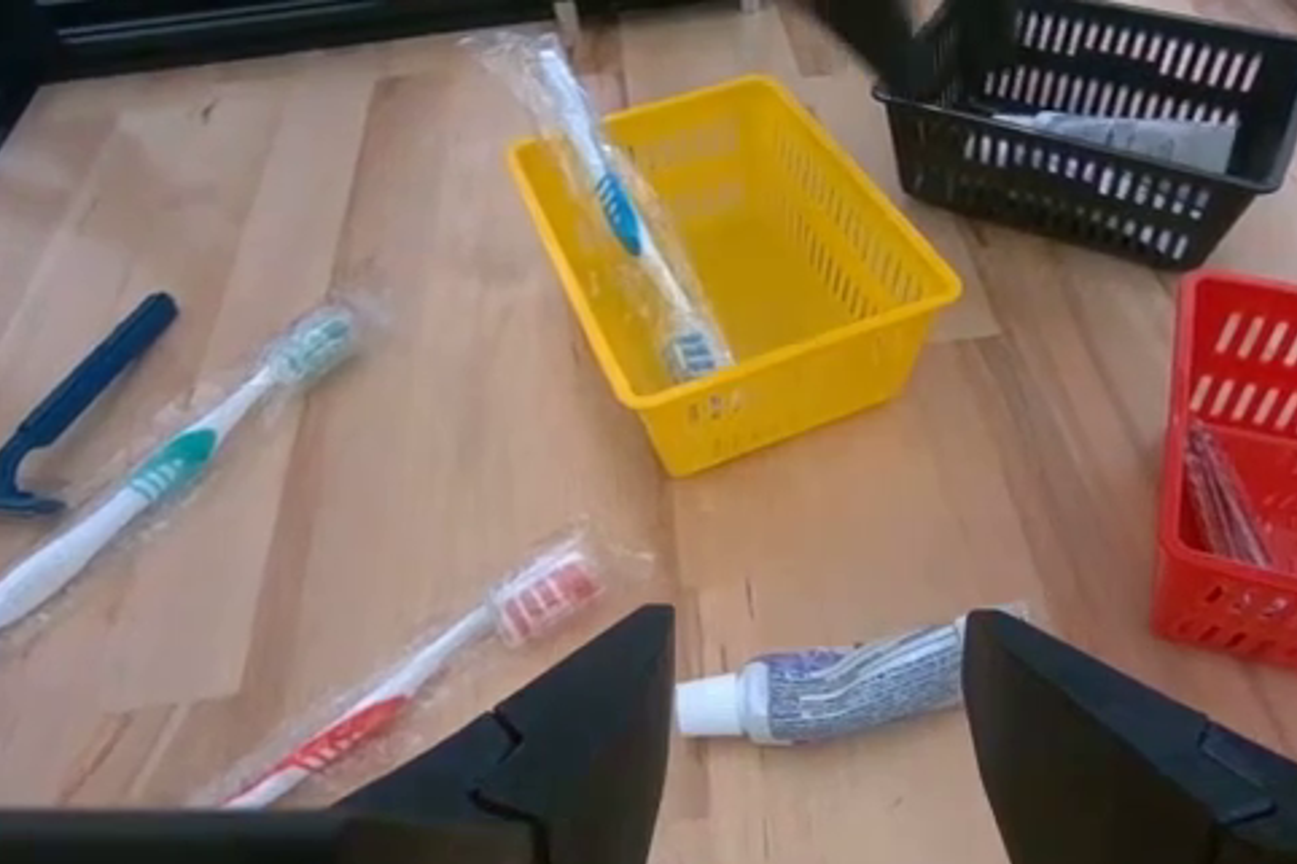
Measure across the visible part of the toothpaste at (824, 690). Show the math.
Real size ≈ 2.4 cm
Endpoints: (817, 650), (833, 735)
Apparent size = sqrt((833 - 817)^2 + (735 - 650)^2) = 86 px
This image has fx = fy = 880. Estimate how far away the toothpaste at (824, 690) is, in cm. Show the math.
Depth = focal length * real size / apparent size = 880 * 2.4 / 86 = 24.6 cm
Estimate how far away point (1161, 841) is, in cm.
6.5
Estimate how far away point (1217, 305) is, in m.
0.28
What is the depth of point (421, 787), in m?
0.06
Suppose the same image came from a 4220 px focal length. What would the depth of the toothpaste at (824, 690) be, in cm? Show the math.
Depth = focal length * real size / apparent size = 4220 * 2.4 / 86 = 117.8 cm
